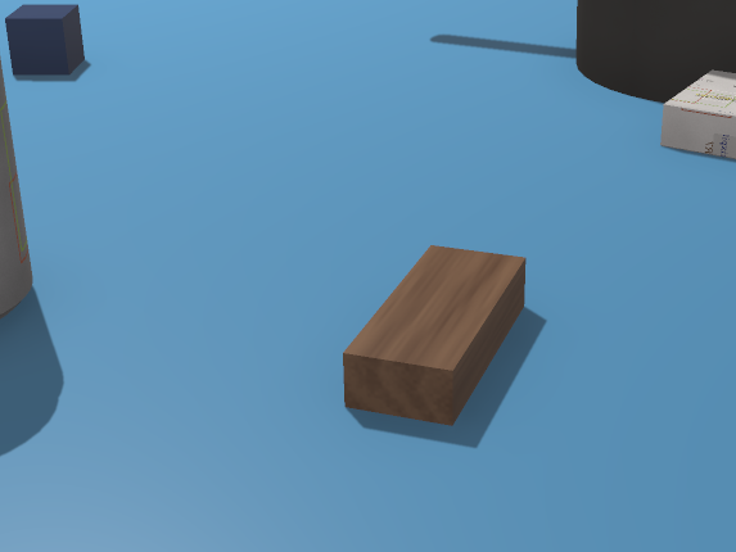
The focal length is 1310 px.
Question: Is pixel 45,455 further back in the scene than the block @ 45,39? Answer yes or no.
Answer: No

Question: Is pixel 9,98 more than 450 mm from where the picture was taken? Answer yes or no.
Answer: Yes

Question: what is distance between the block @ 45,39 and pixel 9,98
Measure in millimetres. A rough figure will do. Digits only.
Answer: 59

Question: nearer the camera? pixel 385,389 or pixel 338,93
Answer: pixel 385,389

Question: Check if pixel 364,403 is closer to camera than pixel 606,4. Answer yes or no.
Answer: Yes

